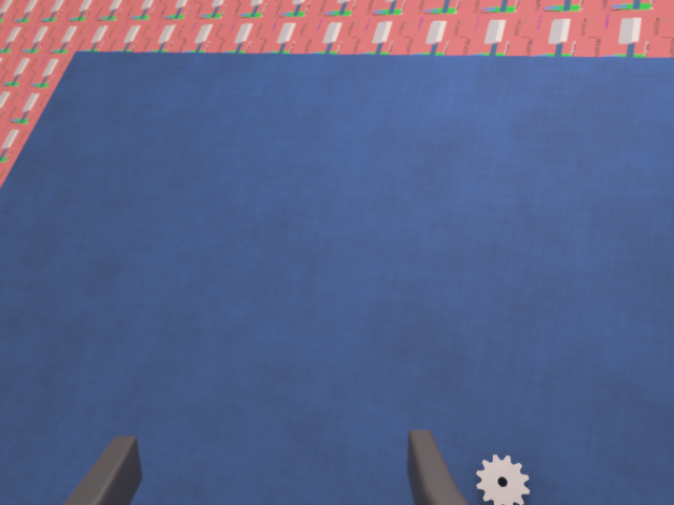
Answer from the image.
nearest to cam (the spot at pixel column 174, row 164|the gear @ column 502, row 491) = the gear @ column 502, row 491
the spot at pixel column 638, row 112 vs the spot at pixel column 27, row 83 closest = the spot at pixel column 638, row 112
measured distance the gear @ column 502, row 491 to the spot at pixel column 628, row 468 = 0.090 metres
distance camera to the spot at pixel column 353, row 64 = 0.580 metres
distance between the spot at pixel column 353, row 64 and the spot at pixel column 174, row 164 = 0.242 metres
the spot at pixel column 358, row 134 minus the spot at pixel column 628, row 468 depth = 0.183 metres
